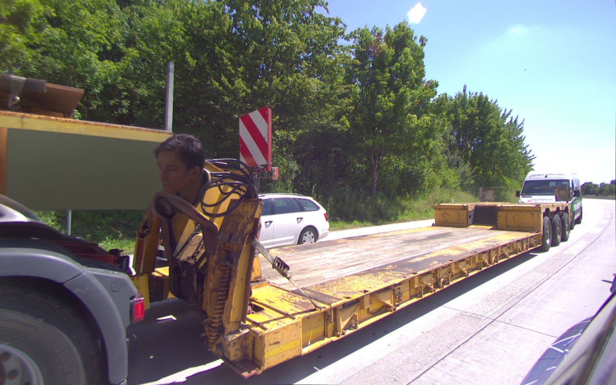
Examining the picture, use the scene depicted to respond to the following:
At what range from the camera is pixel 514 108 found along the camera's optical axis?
39.5m

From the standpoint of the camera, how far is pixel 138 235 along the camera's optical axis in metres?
4.06

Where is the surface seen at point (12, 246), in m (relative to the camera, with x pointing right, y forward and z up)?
(-2.42, 2.64, -0.46)

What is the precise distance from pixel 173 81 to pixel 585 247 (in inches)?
424

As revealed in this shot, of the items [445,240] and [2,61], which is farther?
[445,240]

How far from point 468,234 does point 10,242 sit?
7.59 meters

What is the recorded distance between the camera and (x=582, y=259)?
23.1 feet

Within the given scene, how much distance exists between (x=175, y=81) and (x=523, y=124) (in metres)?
46.1

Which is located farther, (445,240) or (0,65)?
(445,240)

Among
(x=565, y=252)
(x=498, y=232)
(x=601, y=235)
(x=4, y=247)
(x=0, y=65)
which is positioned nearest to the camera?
(x=0, y=65)

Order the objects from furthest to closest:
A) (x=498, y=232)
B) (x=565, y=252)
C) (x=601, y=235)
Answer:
(x=601, y=235)
(x=565, y=252)
(x=498, y=232)

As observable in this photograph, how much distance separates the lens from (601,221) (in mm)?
15976

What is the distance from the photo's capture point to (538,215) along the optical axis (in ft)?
26.0

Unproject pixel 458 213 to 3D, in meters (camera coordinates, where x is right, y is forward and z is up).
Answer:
(4.55, 9.37, -0.71)

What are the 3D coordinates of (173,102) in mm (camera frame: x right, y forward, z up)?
(-992, 2413, 632)

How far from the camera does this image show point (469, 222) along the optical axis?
30.2ft

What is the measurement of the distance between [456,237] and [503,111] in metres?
41.9

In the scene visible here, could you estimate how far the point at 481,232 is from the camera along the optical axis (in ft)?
24.7

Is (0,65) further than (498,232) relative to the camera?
No

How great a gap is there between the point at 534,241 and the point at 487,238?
78.3 inches

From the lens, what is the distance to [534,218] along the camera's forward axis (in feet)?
26.3

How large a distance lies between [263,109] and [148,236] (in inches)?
92.0

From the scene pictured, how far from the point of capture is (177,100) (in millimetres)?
2374
